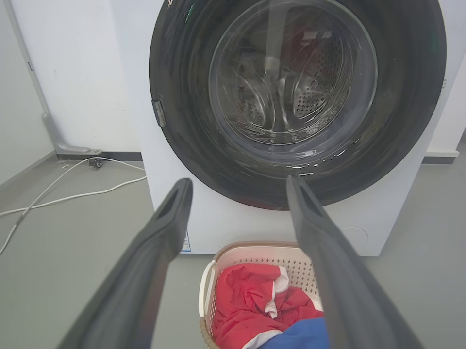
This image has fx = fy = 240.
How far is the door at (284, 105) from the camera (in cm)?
41.5
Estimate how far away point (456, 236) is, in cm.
77.5
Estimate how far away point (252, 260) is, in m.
0.564
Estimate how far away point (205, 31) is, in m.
0.383
